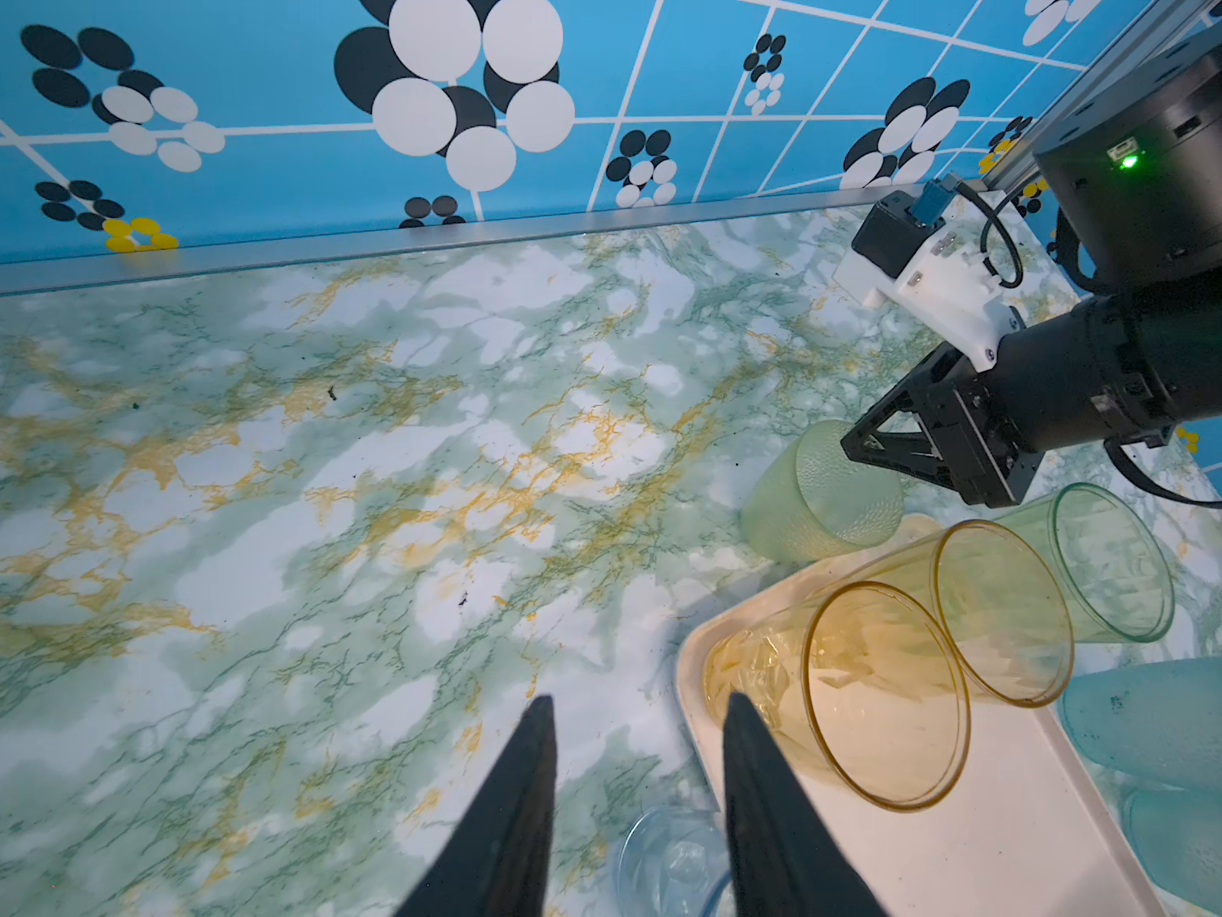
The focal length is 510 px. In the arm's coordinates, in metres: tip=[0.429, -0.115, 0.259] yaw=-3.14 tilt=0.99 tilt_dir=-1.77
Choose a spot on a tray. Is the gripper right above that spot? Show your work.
Tray: pixel (1020, 848)
Spot straight below the gripper: (513, 722)
Offset right in the image: about 0.354 m
Offset up in the image: about -0.074 m
Image right, in the arm's axes = (cos(yaw), sin(yaw)) = (cos(-3.14), sin(-3.14)) = (-1.000, -0.002)
Image up, in the arm's axes = (-sin(yaw), cos(yaw)) = (0.002, -1.000)
Move = offset right * image right + offset up * image up = 0.354 * (-1.000, -0.002) + (-0.074) * (0.002, -1.000) = (-0.354, 0.073) m
Target = tip + move = (0.429, -0.115) + (-0.354, 0.073) = (0.075, -0.042) m
Length of the move = sqrt((-0.354)^2 + 0.073^2) = 0.361 m
Lined up (within 0.02 m)? 0.361 >= 0.02, so no
